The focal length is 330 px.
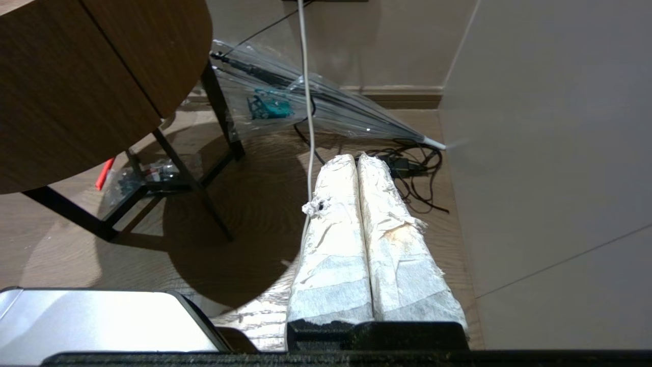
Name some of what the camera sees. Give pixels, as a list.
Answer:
- clear folded umbrella [316, 101]

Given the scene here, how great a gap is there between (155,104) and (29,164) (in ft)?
0.396

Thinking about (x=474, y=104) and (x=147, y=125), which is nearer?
(x=147, y=125)

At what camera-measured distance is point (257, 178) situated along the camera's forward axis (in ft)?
2.710

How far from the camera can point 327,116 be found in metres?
0.769

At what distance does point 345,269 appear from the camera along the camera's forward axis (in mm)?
78

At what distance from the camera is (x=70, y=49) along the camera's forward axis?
0.245 m

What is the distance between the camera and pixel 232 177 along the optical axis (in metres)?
0.828

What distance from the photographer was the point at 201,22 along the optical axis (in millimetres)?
356

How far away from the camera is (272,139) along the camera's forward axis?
0.894 metres

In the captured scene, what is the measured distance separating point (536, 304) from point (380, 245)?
0.450m

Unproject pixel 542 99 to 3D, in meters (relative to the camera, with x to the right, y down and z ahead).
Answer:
(0.276, -0.107, 0.414)

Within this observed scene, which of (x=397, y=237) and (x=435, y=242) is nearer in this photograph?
(x=397, y=237)

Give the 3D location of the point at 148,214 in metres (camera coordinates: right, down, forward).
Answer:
(-0.420, 0.072, 0.772)

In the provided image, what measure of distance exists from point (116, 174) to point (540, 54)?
89.8 centimetres

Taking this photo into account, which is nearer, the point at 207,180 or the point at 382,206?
the point at 382,206

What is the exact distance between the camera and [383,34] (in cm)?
68.9

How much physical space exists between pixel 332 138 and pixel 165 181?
417 millimetres
